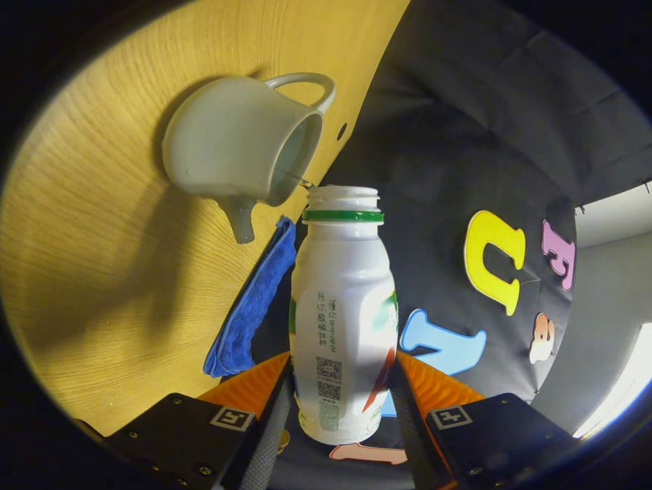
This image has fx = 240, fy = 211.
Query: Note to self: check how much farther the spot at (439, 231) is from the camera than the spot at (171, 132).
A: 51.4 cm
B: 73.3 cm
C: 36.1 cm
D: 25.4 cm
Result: A
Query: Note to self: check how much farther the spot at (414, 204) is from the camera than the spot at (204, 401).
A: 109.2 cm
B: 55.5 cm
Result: B
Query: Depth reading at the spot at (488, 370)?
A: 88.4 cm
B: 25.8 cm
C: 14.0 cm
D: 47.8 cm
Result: D
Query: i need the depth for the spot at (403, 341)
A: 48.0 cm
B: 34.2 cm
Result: A
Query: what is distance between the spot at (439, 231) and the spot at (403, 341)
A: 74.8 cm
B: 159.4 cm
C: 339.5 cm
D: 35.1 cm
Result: D
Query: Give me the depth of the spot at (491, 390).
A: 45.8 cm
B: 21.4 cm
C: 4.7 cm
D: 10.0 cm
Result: A
